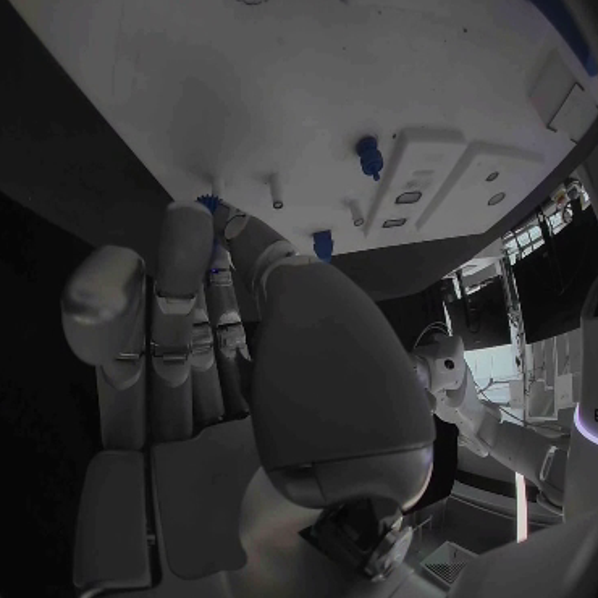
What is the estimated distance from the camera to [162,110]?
0.244 ft

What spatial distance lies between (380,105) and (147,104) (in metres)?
0.119

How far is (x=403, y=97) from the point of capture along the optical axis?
9.3 centimetres

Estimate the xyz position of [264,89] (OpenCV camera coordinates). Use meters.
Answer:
(-0.013, -0.078, 0.082)

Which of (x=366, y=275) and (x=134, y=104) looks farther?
(x=366, y=275)

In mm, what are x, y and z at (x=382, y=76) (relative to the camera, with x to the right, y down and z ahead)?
(45, -86, 82)

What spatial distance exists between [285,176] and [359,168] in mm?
53

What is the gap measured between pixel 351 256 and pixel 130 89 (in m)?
0.282

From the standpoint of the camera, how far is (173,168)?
10.8 centimetres

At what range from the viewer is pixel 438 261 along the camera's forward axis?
1.260ft

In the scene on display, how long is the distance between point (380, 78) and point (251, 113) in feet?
0.220

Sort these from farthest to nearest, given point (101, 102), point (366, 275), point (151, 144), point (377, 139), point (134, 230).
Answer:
point (366, 275) → point (134, 230) → point (377, 139) → point (151, 144) → point (101, 102)

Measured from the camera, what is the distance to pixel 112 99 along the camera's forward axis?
5.7 cm

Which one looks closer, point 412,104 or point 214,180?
point 412,104

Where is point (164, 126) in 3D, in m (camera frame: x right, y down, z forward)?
(-0.066, -0.071, 0.082)

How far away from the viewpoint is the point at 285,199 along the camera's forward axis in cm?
16.2

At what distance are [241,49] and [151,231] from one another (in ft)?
0.504

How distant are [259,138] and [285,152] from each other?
0.75 inches

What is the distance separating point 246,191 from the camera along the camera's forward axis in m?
0.144

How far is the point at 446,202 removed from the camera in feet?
0.591

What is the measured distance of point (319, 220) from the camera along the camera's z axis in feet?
0.649

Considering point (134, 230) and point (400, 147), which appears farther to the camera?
point (134, 230)

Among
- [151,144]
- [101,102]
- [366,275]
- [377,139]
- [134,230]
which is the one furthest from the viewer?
[366,275]
